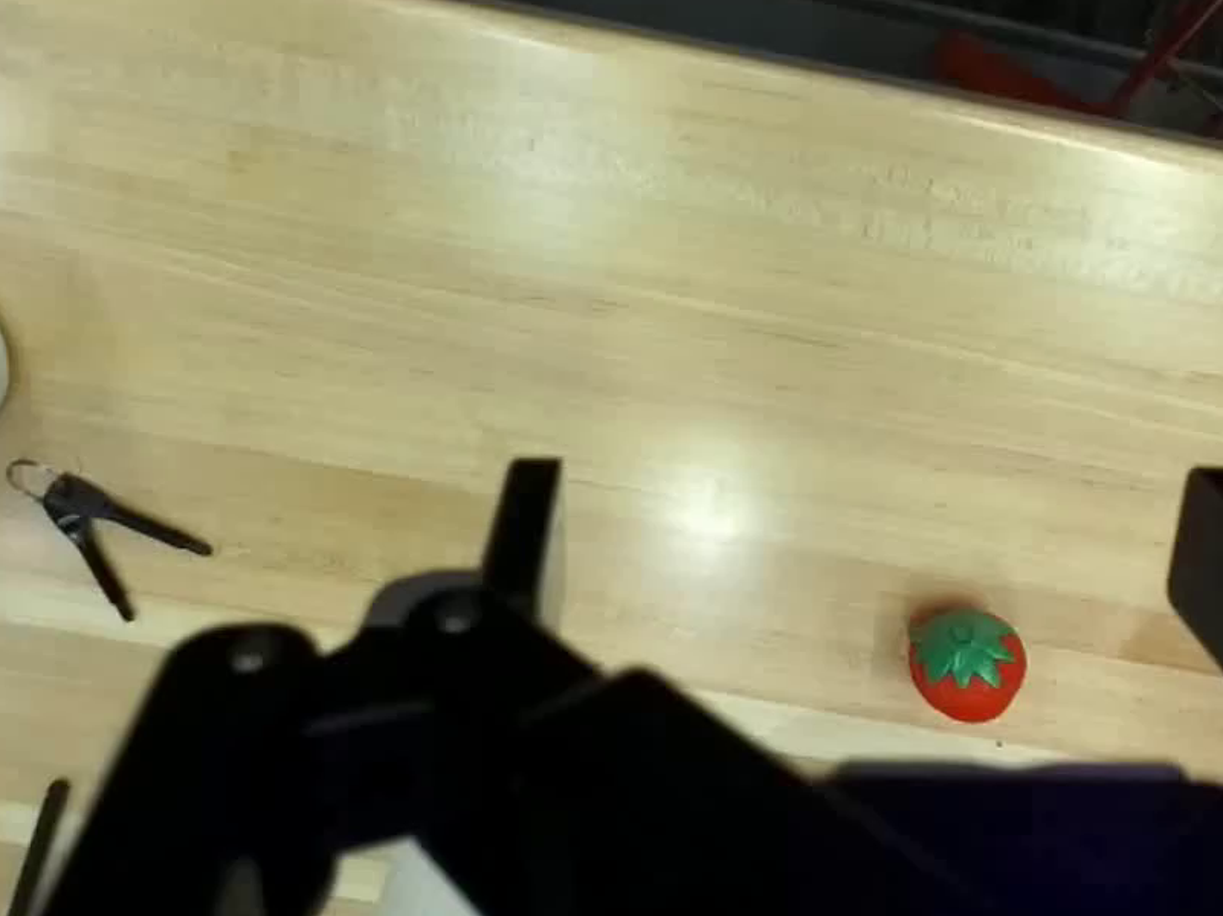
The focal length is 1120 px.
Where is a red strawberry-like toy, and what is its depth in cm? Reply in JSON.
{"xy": [967, 652], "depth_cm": 43.0}
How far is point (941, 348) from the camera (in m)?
0.42
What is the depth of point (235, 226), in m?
0.41
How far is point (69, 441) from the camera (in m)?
0.45
